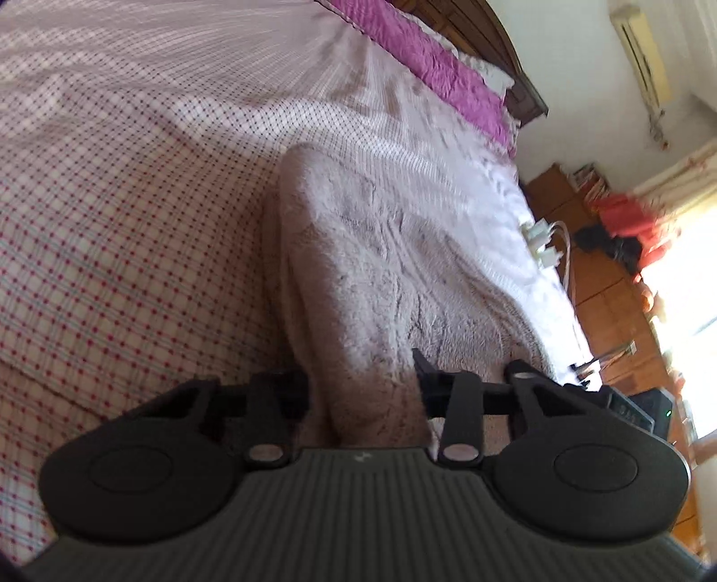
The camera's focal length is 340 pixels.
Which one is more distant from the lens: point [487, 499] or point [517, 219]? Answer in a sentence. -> Of point [487, 499] and point [517, 219], the more remote from the camera is point [517, 219].
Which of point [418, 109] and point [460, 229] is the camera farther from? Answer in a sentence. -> Between point [418, 109] and point [460, 229], the more distant from the lens is point [418, 109].
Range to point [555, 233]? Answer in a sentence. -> Measured from the camera, point [555, 233] is 199.8 centimetres away.
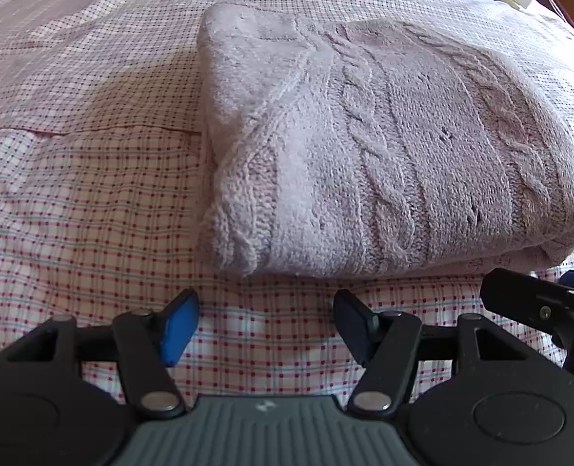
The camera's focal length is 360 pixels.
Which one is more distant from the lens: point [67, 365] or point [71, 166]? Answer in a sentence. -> Of point [67, 365] and point [71, 166], the more remote from the camera is point [71, 166].
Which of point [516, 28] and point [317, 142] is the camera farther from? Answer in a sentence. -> Between point [516, 28] and point [317, 142], the more distant from the lens is point [516, 28].
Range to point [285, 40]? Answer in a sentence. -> Measured from the camera, point [285, 40] is 20.1 centimetres away.
